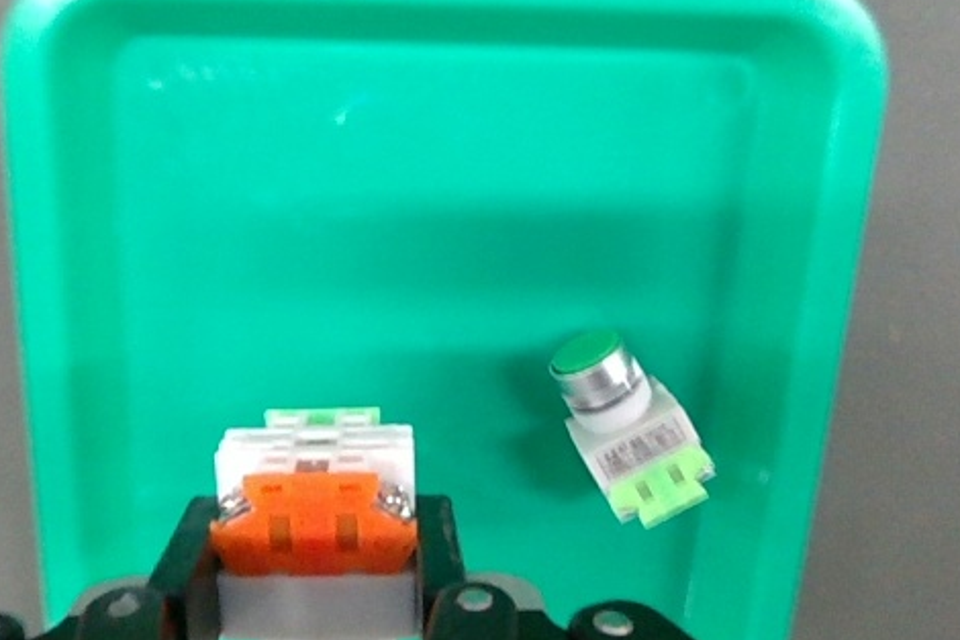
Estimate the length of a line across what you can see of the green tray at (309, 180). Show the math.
Real span ≈ 26.3 cm
Edges: (15, 254), (843, 334)
Span in the image = √((843 − 15)² + (334 − 254)²) = 832 px
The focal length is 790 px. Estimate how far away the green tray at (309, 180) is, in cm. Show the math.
Distance = focal length × real span ÷ span in the image = 790 × 26.3 ÷ 832 = 25.0 cm
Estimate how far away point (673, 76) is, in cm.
26.0
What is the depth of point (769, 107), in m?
0.257
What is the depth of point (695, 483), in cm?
26.3
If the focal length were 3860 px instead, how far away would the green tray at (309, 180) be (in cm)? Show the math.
Distance = focal length × real span ÷ span in the image = 3860 × 26.3 ÷ 832 = 122.0 cm
